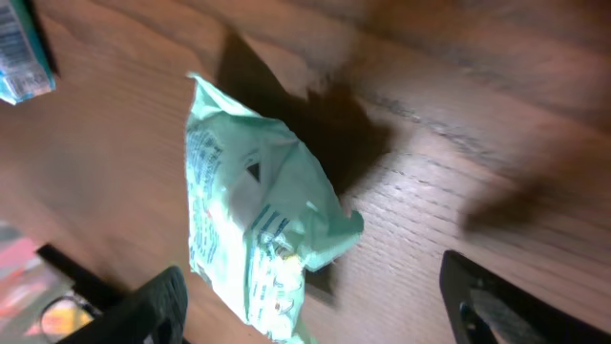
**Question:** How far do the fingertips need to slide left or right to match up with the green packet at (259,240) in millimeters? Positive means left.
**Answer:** 11

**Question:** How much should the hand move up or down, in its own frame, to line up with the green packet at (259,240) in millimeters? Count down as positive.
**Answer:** -20

